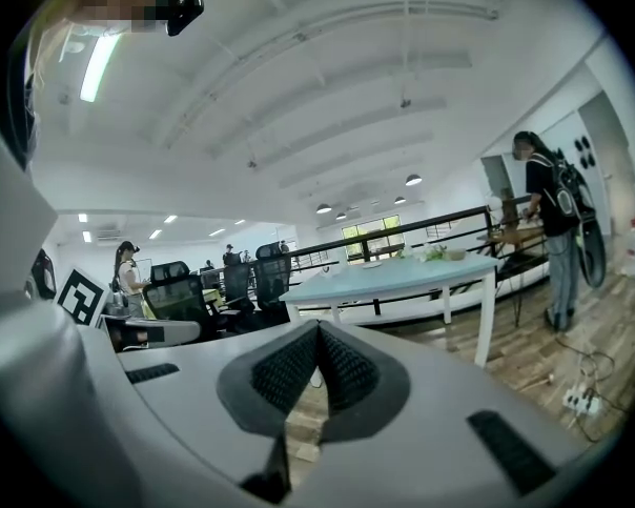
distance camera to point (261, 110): 2.22 m
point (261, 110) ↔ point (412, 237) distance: 7.54 m
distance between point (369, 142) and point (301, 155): 2.05 m
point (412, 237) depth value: 6.91 m
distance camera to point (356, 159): 4.53 m
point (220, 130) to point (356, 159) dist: 3.93 m
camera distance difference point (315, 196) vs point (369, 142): 2.41 m
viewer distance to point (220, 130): 2.35 m
